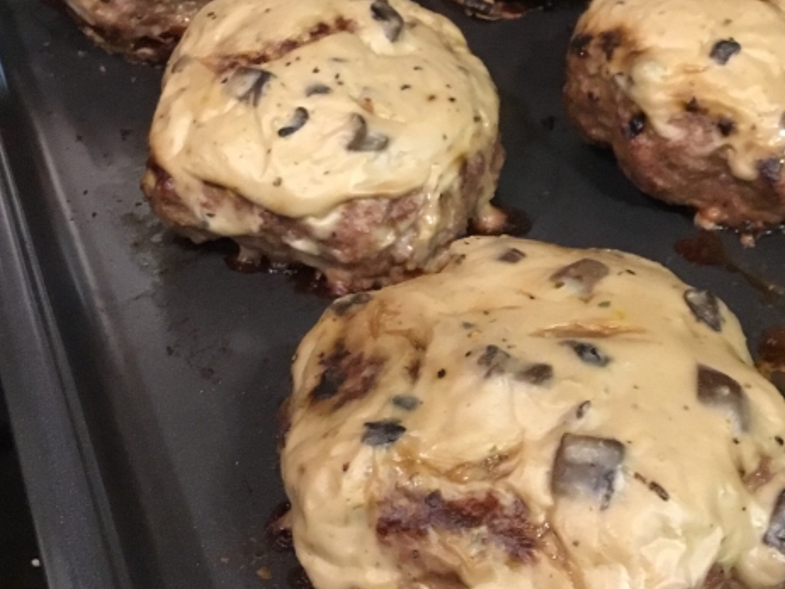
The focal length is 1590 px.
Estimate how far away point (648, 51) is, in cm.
38.0
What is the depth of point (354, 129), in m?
0.358
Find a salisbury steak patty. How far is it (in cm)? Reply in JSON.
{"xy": [547, 518], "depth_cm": 28.8}
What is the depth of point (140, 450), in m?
0.342
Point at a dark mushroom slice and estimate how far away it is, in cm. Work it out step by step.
Pixel: (587, 467)
Edges: (551, 479), (624, 454)
Size in the image = sqrt((624 - 551)^2 + (479 - 454)^2) = 77 px
True size: about 1.4 cm
Depth = focal length * true size / size in the image = 1590 * 1.4 / 77 = 28.9 cm
